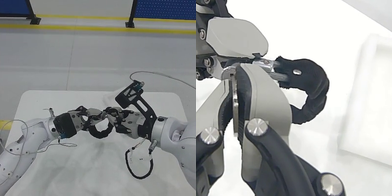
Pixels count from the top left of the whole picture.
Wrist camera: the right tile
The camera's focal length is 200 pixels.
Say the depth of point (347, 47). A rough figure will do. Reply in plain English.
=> That's 20 inches.
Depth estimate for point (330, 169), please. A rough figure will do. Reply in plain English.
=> It's roughly 18 inches from the lens.
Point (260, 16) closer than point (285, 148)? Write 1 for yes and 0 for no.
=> 0
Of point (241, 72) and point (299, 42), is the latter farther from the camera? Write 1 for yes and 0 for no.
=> 1
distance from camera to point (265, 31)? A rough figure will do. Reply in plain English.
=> Approximately 21 inches.
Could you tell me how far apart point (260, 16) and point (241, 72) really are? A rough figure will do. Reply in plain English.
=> approx 19 inches
